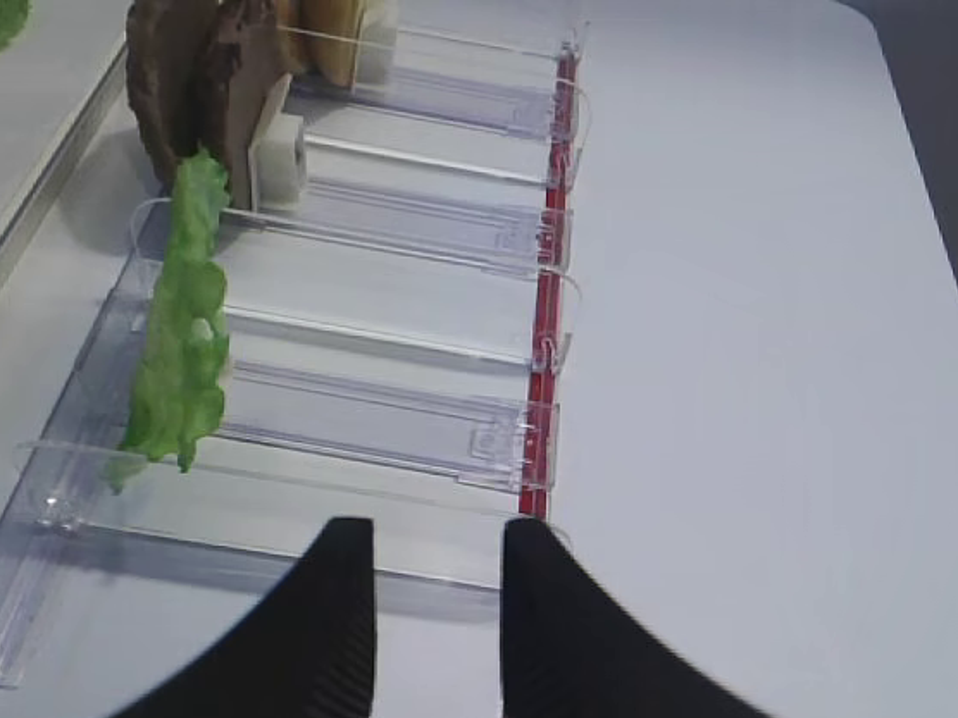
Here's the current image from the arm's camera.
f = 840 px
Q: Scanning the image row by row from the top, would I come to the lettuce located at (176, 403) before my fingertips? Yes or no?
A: Yes.
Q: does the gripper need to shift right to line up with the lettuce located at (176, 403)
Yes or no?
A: no
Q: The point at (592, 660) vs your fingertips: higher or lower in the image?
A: The point at (592, 660) is lower in the image.
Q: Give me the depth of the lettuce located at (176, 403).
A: About 10in from the camera.
